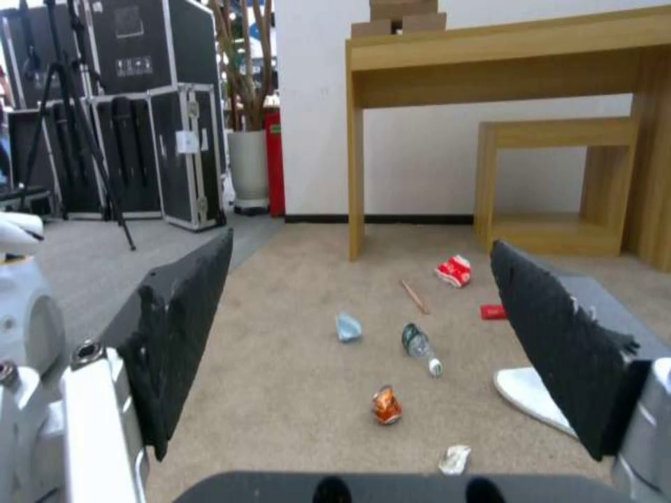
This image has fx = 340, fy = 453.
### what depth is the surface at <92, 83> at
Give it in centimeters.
272.1 cm

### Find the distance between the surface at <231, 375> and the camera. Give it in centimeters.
99.6 cm

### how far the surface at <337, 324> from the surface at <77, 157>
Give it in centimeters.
263.3 cm

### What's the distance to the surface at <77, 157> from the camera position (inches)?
104.0 in

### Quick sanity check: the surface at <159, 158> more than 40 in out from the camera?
yep

